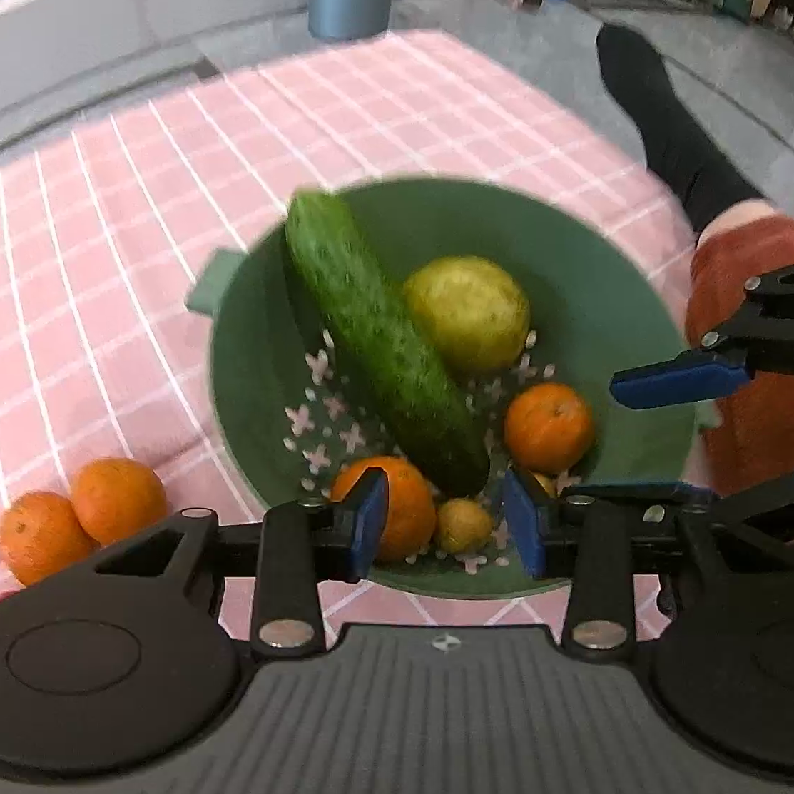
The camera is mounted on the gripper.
<question>Planning a pinch grasp on the cucumber seen at (420, 405): how wide is it, in m? A rough figure will do.</question>
<answer>0.03 m</answer>
<question>how far away is the cucumber seen at (420, 405) from the camera in this shot
I need it in m. A rough figure will do.</question>
<answer>0.22 m</answer>
<question>Give an estimate of the distance between the green bowl seen at (598, 318) and the cucumber seen at (420, 405). I need it in m. A rough figure will do.</question>
<answer>0.11 m</answer>
<question>What's the span of the cucumber seen at (420, 405) along its longest direction, in m? A rough figure will do.</question>
<answer>0.15 m</answer>
